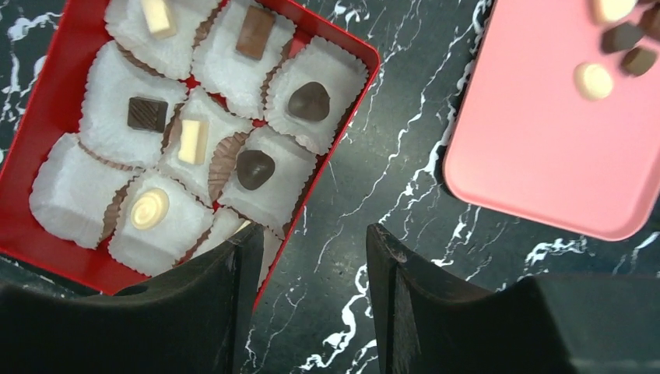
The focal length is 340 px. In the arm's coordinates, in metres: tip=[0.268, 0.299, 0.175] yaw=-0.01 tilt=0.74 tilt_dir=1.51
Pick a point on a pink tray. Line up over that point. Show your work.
Pink tray: pixel (551, 161)
Going straight down, the gripper lands at: (310, 192)
Error right in the image ≈ 0.234 m
Error up in the image ≈ 0.021 m
Image right, in the arm's axes = (cos(yaw), sin(yaw)) = (cos(-0.01), sin(-0.01)) = (1.000, -0.010)
Image up, in the arm's axes = (-sin(yaw), cos(yaw)) = (0.010, 1.000)
Move = error right × image right + error up × image up = 0.234 × (1.000, -0.010) + 0.021 × (0.010, 1.000) = (0.234, 0.019) m
Goal = tip + move = (0.268, 0.299) + (0.234, 0.019) = (0.502, 0.318) m
Length of the move = √(0.234² + 0.019²) = 0.235 m
Already lined up (within 0.02 m)? 0.235 ≥ 0.02, so no
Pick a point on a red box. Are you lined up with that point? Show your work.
Red box: pixel (86, 265)
Going straight down, the gripper lands at: (310, 192)
Error right in the image ≈ -0.177 m
Error up in the image ≈ -0.056 m
Image right, in the arm's axes = (cos(yaw), sin(yaw)) = (cos(-0.01), sin(-0.01)) = (1.000, -0.010)
Image up, in the arm's axes = (-sin(yaw), cos(yaw)) = (0.010, 1.000)
Move = error right × image right + error up × image up = -0.177 × (1.000, -0.010) + (-0.056) × (0.010, 1.000) = (-0.178, -0.054) m
Goal = tip + move = (0.268, 0.299) + (-0.178, -0.054) = (0.090, 0.245) m
Length of the move = √((-0.178)² + (-0.054)²) = 0.186 m
Lined up (within 0.02 m)? 0.186 ≥ 0.02, so no
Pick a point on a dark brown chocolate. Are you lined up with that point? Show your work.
Dark brown chocolate: pixel (255, 164)
Going straight down, the gripper lands at: (310, 192)
Error right in the image ≈ -0.045 m
Error up in the image ≈ 0.022 m
Image right, in the arm's axes = (cos(yaw), sin(yaw)) = (cos(-0.01), sin(-0.01)) = (1.000, -0.010)
Image up, in the arm's axes = (-sin(yaw), cos(yaw)) = (0.010, 1.000)
Move = error right × image right + error up × image up = -0.045 × (1.000, -0.010) + 0.022 × (0.010, 1.000) = (-0.045, 0.022) m
Goal = tip + move = (0.268, 0.299) + (-0.045, 0.022) = (0.223, 0.321) m
Length of the move = √((-0.045)² + 0.022²) = 0.050 m
Lined up (within 0.02 m)? 0.050 ≥ 0.02, so no
